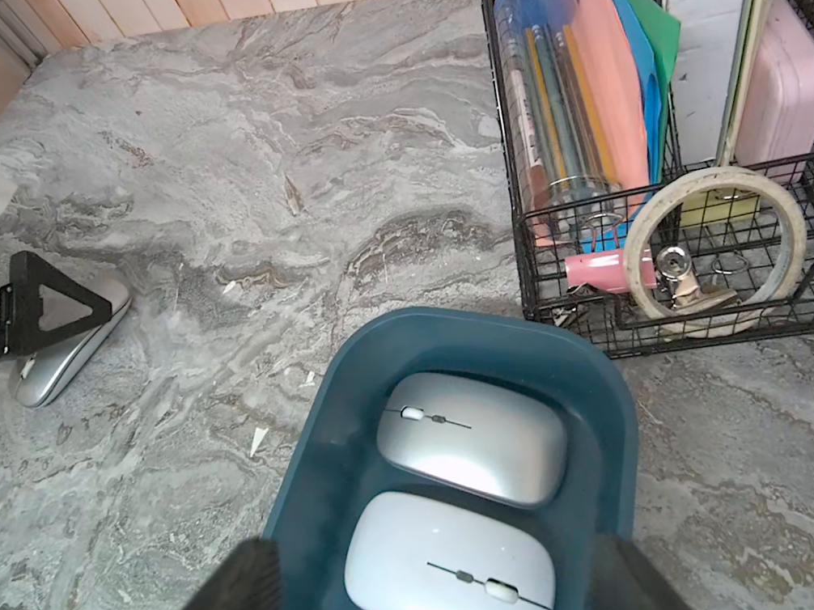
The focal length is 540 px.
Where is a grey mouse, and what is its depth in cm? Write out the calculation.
Position in the image: (471, 442)
Opposite edges: (386, 406), (566, 466)
Span in the image = √((566 - 386)² + (466 - 406)²) = 190 px
Actual span ≈ 10.9 cm
Distance from the camera = focal length × actual span / span in the image = 540 × 10.9 / 190 = 31.0 cm
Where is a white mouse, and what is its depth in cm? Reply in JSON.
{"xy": [450, 575], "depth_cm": 26.8}
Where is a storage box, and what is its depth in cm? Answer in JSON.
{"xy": [450, 332], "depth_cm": 30.9}
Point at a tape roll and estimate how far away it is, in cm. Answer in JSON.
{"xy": [718, 247], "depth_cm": 34.7}
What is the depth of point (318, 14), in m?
0.634
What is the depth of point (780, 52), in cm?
30.2
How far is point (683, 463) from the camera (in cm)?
29.3
